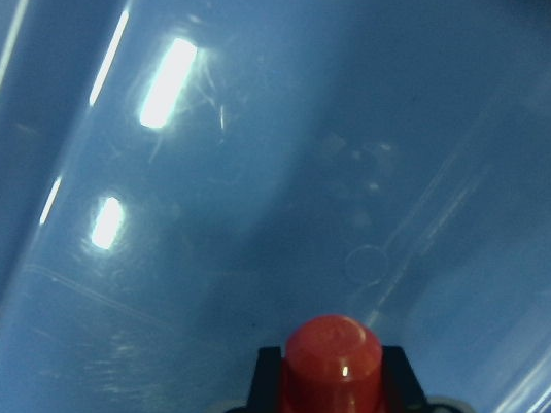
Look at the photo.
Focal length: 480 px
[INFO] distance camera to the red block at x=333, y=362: 12.5 cm
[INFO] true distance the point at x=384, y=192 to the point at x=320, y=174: 2.3 cm
